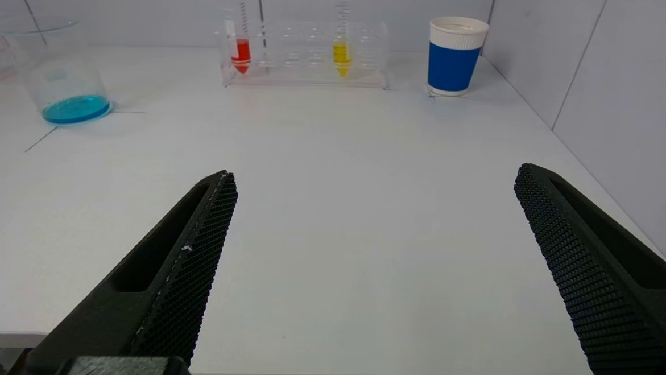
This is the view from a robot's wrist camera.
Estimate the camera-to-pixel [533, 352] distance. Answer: Close to 22.0 centimetres.
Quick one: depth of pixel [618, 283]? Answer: 7.5 centimetres, roughly.
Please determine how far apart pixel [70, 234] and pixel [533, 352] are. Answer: 35.1 centimetres
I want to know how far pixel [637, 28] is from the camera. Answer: Maybe 32.0 centimetres.
